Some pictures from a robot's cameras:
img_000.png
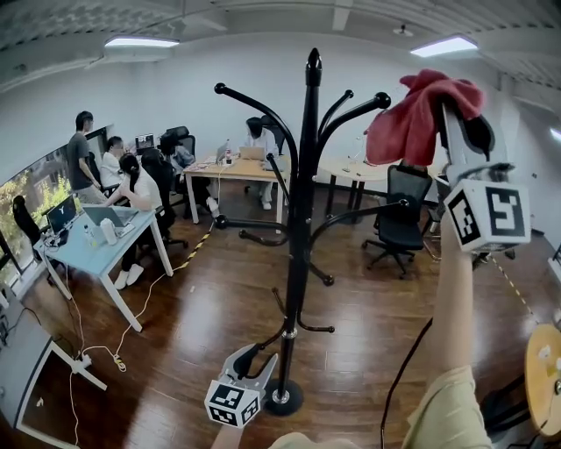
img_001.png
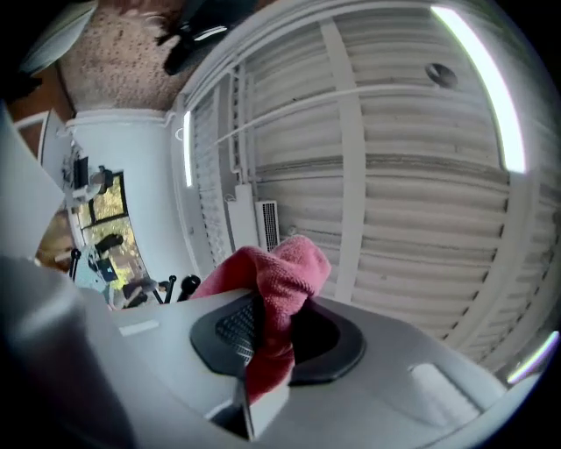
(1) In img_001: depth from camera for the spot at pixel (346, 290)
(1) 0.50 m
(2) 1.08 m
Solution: (2) 1.08 m
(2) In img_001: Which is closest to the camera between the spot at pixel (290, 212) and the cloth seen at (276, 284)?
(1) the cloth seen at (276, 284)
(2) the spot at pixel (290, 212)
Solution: (1) the cloth seen at (276, 284)
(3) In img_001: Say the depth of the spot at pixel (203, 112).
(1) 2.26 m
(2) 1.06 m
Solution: (1) 2.26 m
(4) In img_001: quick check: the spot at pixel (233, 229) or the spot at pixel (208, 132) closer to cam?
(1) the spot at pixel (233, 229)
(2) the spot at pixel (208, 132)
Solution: (1) the spot at pixel (233, 229)
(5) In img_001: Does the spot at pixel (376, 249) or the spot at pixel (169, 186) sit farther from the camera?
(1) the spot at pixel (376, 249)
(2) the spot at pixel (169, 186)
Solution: (2) the spot at pixel (169, 186)
